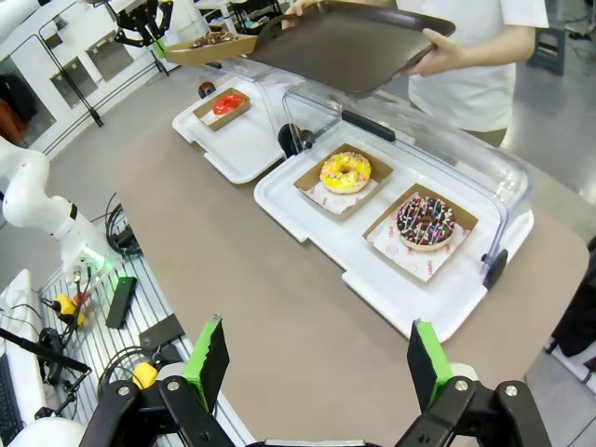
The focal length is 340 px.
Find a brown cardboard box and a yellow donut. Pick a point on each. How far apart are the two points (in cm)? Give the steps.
Brown cardboard box: pixel (201, 111), depth: about 93.7 cm
Yellow donut: pixel (346, 169), depth: about 62.3 cm
Offset across the image: about 45.0 cm
Depth offset = 93.7 - 62.3 = 31.4 cm
Straight-line distance = sqrt(offset across the image^2 + depth offset^2) = sqrt(45.0^2 + 31.4^2) = 54.9 cm
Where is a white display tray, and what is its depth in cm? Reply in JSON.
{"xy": [443, 302], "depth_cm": 44.7}
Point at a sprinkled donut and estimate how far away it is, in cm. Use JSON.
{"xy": [425, 218], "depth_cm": 49.9}
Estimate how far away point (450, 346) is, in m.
0.419
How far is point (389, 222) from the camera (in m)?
0.535
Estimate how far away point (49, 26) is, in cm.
250.4
